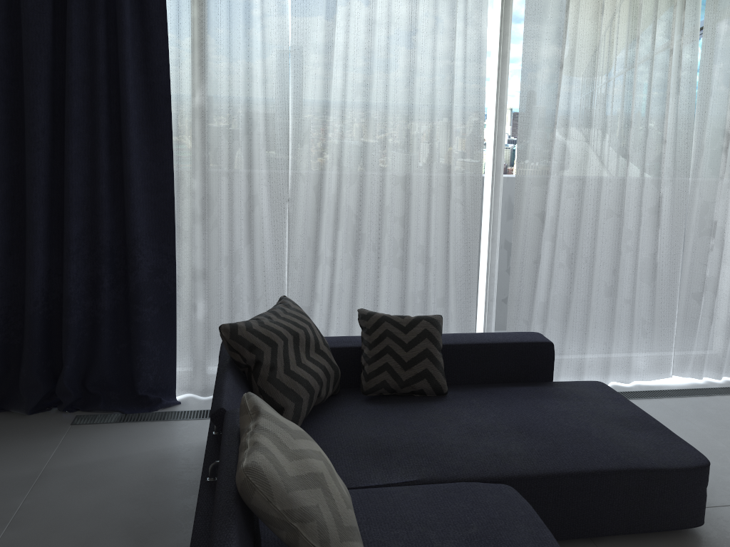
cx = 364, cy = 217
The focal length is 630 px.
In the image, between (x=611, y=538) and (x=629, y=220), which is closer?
(x=611, y=538)

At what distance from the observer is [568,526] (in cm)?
230

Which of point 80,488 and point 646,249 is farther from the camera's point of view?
point 646,249

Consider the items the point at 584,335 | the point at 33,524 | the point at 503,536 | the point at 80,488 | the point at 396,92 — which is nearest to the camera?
the point at 503,536

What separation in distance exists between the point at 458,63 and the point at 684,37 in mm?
1371

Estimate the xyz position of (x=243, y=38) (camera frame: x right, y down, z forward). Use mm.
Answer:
(-638, -941, 3304)

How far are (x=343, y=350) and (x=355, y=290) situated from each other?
0.65 m

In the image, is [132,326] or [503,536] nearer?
[503,536]

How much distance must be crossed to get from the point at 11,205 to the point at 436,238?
7.43ft

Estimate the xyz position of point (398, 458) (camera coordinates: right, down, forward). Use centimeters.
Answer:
(12, 88, 230)

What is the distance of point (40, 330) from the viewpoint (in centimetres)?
323

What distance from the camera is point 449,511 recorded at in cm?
199

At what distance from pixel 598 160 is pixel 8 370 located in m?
3.45

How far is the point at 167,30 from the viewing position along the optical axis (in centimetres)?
319

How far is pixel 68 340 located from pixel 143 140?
110 cm

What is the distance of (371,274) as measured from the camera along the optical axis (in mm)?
3604

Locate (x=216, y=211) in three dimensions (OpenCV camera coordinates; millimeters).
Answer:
(-809, -30, 3426)

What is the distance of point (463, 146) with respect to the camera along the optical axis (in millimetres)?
3573

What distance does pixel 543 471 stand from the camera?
227 cm

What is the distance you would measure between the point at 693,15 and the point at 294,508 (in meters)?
3.53

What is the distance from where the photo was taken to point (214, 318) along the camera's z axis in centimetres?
348

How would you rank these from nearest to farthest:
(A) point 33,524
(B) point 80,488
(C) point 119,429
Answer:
(A) point 33,524
(B) point 80,488
(C) point 119,429

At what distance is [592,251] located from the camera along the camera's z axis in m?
3.74
